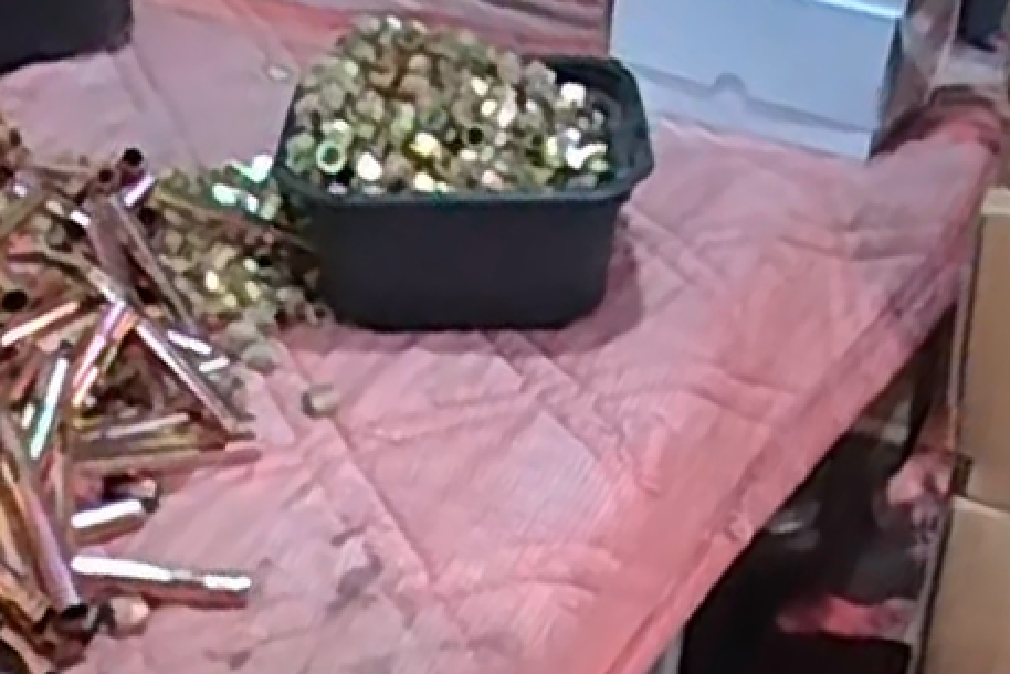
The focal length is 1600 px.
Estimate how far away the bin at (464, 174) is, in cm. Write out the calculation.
Endpoints: (274, 162), (654, 162)
Real size ≈ 18.0 cm
Apparent size = 654 - 274 = 380 px
Depth = focal length × real size / apparent size = 1600 × 18.0 / 380 = 75.8 cm
